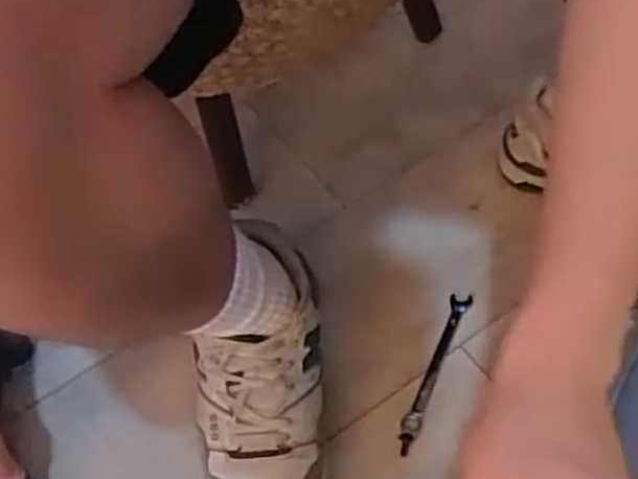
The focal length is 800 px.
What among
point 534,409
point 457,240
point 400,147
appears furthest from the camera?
point 400,147

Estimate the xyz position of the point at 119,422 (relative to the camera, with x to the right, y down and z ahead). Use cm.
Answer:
(-18.1, 16.8, 74.1)

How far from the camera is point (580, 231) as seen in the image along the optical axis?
14.12 inches

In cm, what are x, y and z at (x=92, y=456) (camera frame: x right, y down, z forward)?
(-20.3, 19.7, 73.1)

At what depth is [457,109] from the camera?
90.3 cm

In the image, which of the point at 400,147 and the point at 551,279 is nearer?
the point at 551,279

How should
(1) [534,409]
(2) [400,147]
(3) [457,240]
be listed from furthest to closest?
1. (2) [400,147]
2. (3) [457,240]
3. (1) [534,409]

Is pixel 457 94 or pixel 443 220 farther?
pixel 457 94

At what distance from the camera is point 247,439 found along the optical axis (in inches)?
25.57

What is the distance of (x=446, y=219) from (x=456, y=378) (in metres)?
0.178

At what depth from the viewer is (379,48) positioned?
973 millimetres

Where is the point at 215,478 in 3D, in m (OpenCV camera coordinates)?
(-0.084, 0.197, 0.656)

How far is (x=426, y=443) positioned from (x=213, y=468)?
184mm

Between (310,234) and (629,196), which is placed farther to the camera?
(310,234)

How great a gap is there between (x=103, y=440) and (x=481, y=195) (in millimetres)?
440

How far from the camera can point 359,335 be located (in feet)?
2.466

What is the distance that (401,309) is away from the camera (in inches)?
30.28

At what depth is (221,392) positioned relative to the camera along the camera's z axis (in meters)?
0.662

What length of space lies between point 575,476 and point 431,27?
710mm

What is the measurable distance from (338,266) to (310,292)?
0.116 metres

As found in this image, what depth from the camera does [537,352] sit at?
0.355 m

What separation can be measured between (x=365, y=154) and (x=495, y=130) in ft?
0.472

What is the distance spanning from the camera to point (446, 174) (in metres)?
0.851
